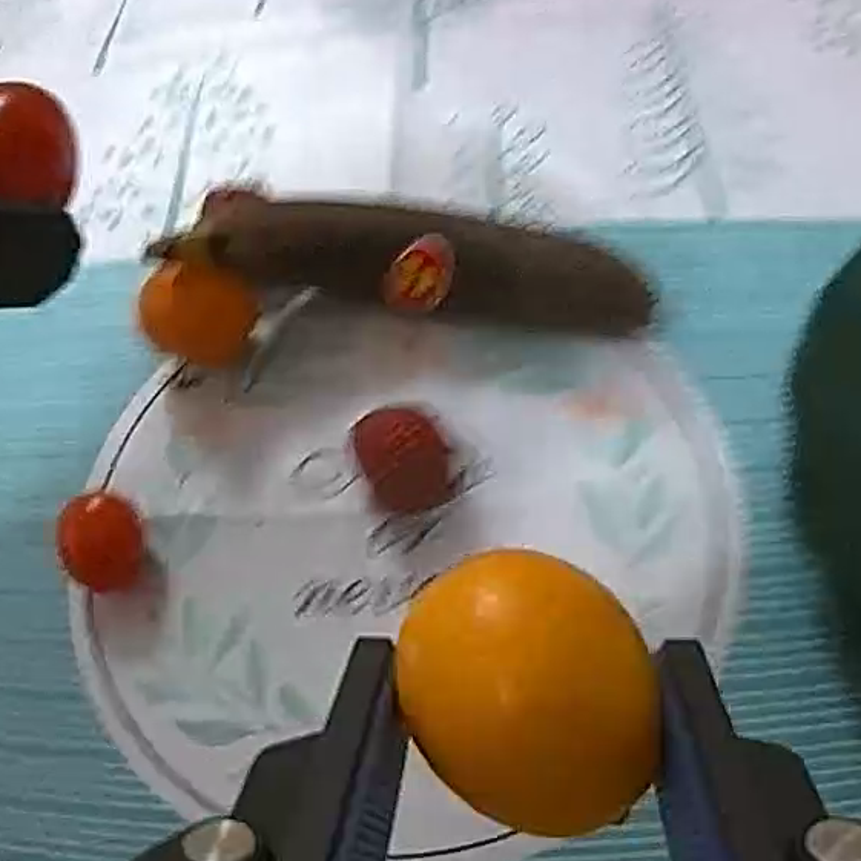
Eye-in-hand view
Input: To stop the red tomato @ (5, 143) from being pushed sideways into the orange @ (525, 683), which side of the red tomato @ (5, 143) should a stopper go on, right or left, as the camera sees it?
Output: Right
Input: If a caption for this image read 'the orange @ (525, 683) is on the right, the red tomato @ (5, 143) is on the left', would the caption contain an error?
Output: No
